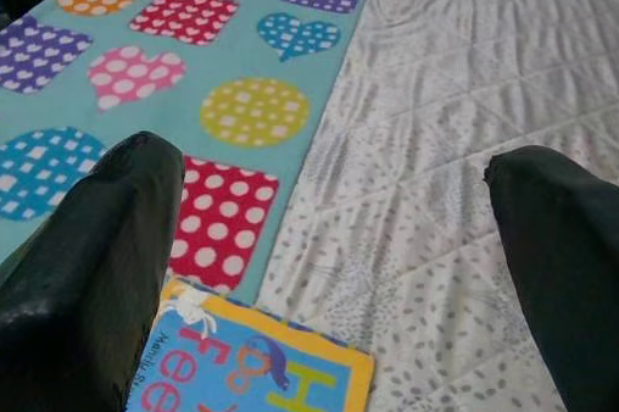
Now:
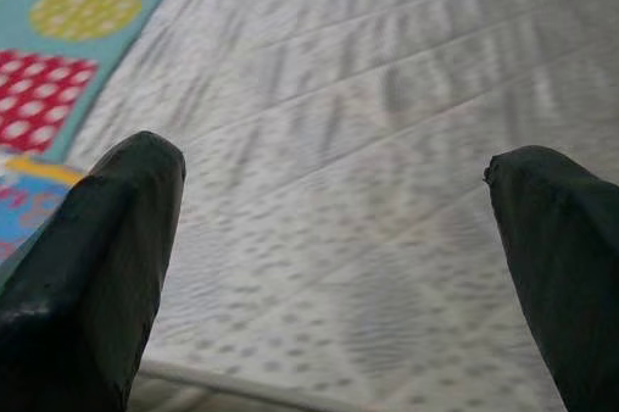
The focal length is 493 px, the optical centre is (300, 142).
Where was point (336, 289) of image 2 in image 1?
out of view
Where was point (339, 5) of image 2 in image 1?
[514, 113]
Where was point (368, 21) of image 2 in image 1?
[550, 134]
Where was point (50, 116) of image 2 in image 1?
[238, 242]
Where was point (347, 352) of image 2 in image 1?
out of view
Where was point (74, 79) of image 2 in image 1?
[257, 196]
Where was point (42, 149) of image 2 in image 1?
[233, 284]
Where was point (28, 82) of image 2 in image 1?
[210, 197]
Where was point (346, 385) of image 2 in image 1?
out of view
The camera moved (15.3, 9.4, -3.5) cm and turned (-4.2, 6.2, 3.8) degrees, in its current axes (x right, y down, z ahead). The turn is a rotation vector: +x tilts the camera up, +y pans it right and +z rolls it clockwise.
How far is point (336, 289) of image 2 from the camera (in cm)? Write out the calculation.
In image 1: out of view, so can't triangulate
Estimated depth ≈ 41.7 cm
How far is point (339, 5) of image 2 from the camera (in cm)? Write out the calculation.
In image 1: (514, 113)
Lens distortion: small
With the camera's turn undone = (514, 113) rotated by (4.2, -6.2, -3.8) degrees = (451, 66)
Disparity in x = 451 − 339 = 112 px
Pixels from centre = 451 − 300 = 151 px
Depth = (focal length × move right − pixels from centre × move ahead) ÷ disparity = (493 × 15.3 − 151 × (-3.5)) ÷ 112 = (7542.9 − (-528.5)) ÷ 112 = 8071.4 ÷ 112 = 72.1 cm
